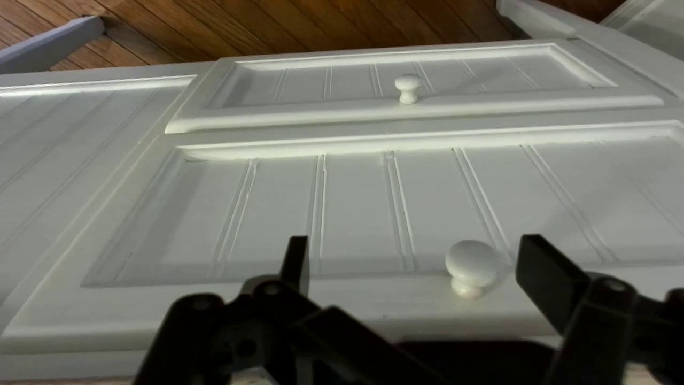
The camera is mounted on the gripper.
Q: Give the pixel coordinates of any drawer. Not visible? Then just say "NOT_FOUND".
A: column 352, row 214
